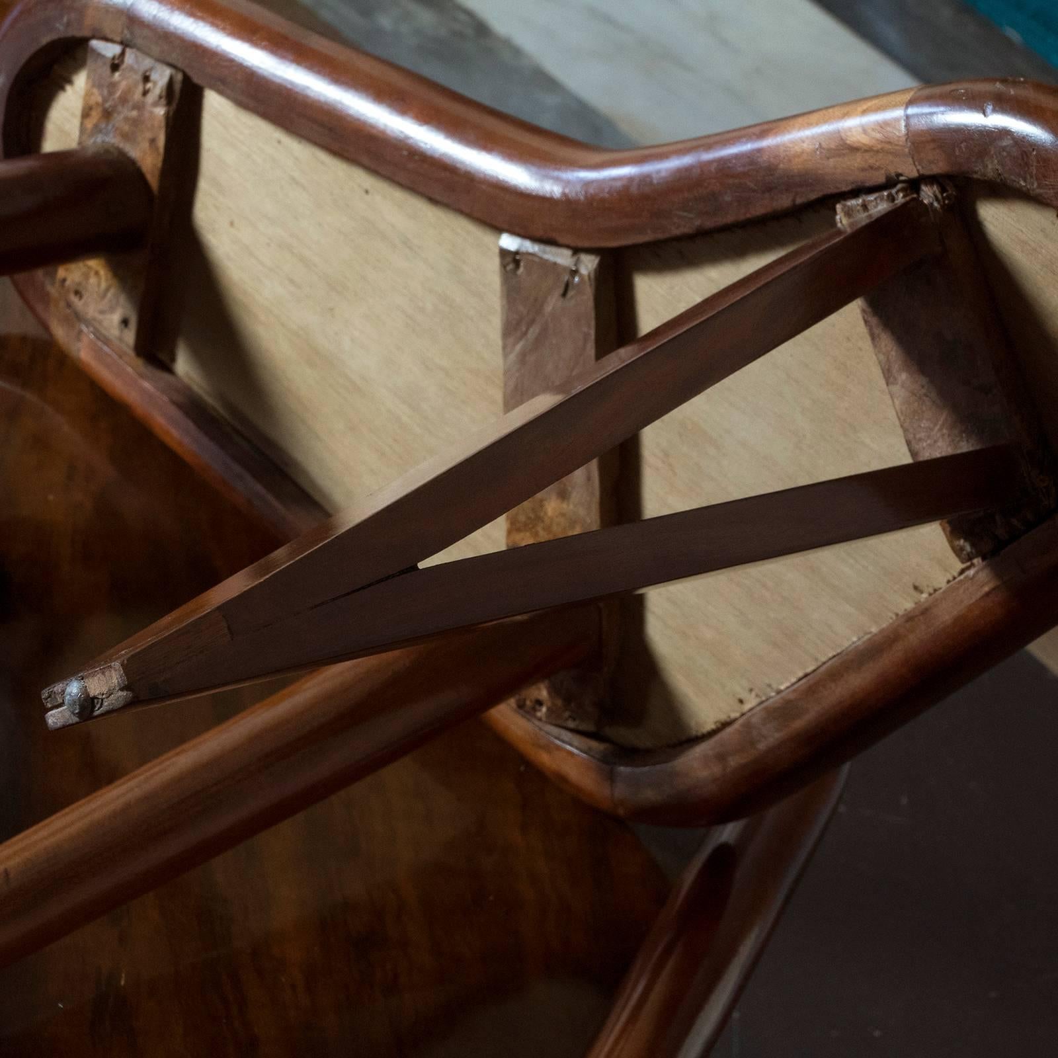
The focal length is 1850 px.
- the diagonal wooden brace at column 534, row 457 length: 0.470 m
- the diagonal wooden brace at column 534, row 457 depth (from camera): 0.874 m
